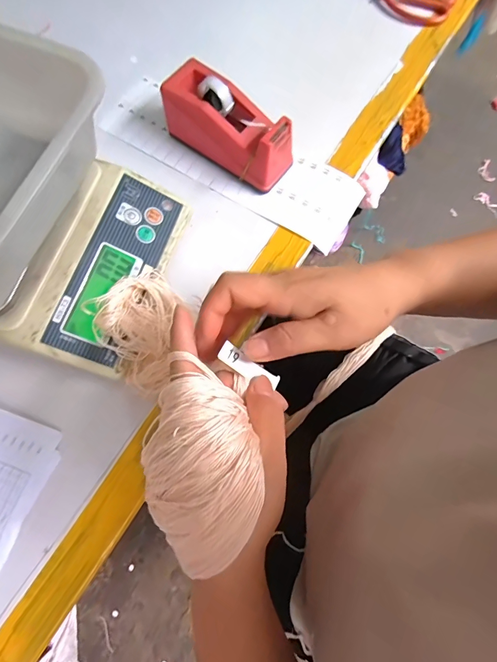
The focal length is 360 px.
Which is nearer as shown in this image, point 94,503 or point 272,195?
point 94,503

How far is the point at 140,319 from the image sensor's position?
343mm

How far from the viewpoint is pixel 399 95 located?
48.1cm

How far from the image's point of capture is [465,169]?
1282 millimetres

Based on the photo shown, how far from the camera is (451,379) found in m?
0.261

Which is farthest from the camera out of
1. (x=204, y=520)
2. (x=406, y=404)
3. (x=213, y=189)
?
(x=213, y=189)

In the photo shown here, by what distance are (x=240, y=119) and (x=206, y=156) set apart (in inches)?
2.36

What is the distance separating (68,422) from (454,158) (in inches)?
57.90

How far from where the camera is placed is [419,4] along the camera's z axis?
0.540 metres

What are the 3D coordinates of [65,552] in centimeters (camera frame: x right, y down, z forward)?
(-16.0, 19.3, 31.8)

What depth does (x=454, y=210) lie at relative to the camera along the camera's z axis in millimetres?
1212

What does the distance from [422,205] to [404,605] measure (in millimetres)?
1277

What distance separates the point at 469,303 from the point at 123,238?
1.050 ft

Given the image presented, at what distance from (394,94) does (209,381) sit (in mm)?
478

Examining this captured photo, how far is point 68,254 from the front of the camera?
34.3 cm

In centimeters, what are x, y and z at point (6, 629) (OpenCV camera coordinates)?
(-20.3, 25.0, 30.5)

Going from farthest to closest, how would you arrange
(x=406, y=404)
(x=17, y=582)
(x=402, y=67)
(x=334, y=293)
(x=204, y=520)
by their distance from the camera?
(x=402, y=67)
(x=17, y=582)
(x=406, y=404)
(x=334, y=293)
(x=204, y=520)

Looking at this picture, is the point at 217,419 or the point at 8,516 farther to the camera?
the point at 8,516

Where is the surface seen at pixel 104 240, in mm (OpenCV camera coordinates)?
(-140, -89, 356)

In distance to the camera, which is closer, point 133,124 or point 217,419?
point 217,419

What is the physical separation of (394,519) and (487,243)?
0.738 ft

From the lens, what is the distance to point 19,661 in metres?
0.297

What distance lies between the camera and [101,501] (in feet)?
1.089
